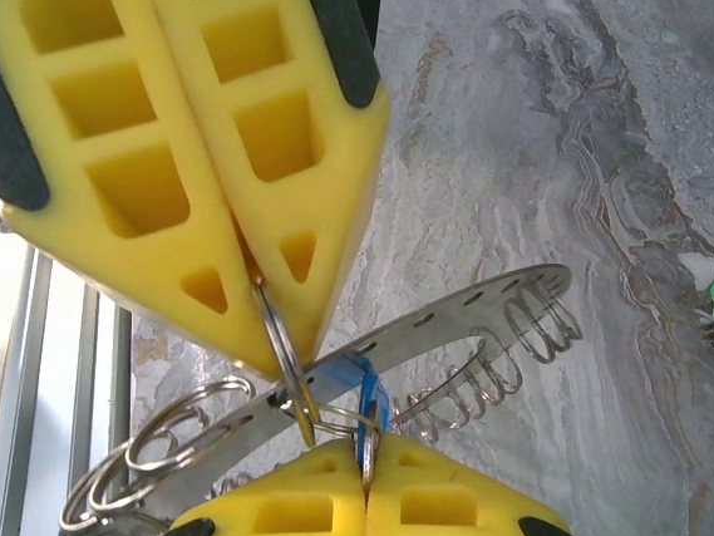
Nearer to camera: the point at x=660, y=16, or the point at x=650, y=438?
the point at x=650, y=438

Nearer to camera: the point at x=82, y=456, or the point at x=538, y=507?
the point at x=538, y=507

Nearer to camera: the point at x=98, y=126, or the point at x=434, y=427?
the point at x=98, y=126

Not the pixel distance, the real one: how far is the point at x=538, y=507 from the point at x=98, y=126? Answer in centimeters.
about 7.8 cm

Checking: how far is the point at x=434, y=427 from the point at x=682, y=276? Answer in centimeters.
about 14.7 cm

Tell me how far into the scene the point at x=682, y=276 sits, measured from the camera. Answer in centimeters.
about 24.2 cm

In the actual world, the point at x=660, y=16 is how far from the point at x=82, y=456? Answer in centimeters.
about 44.3 cm

